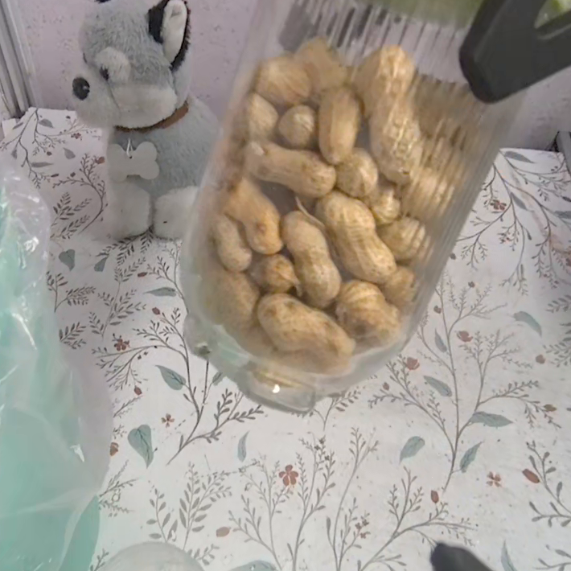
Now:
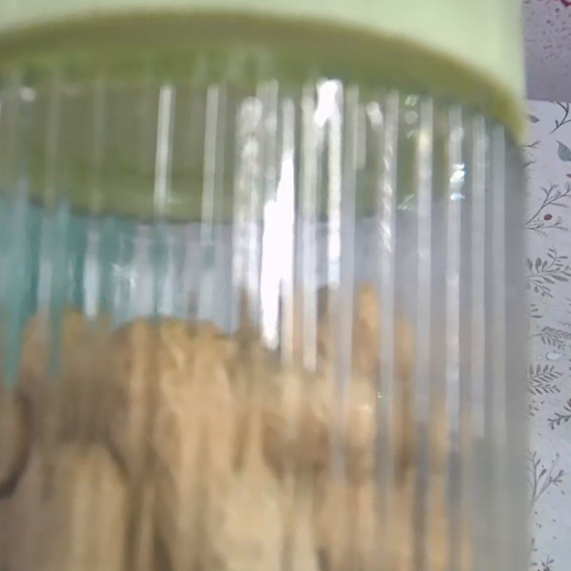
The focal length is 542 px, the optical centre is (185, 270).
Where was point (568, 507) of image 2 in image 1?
[381, 470]
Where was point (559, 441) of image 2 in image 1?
[376, 417]
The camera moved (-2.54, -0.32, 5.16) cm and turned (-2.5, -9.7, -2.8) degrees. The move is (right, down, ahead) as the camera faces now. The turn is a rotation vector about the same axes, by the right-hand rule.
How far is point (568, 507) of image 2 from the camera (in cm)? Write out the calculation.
In image 1: (381, 470)
Lens distortion: small, but non-square pixels can throw off triangulation
Depth ≈ 32.1 cm
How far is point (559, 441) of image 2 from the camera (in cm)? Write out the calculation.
In image 1: (376, 417)
Lens distortion: small, but non-square pixels can throw off triangulation
Depth ≈ 34.7 cm
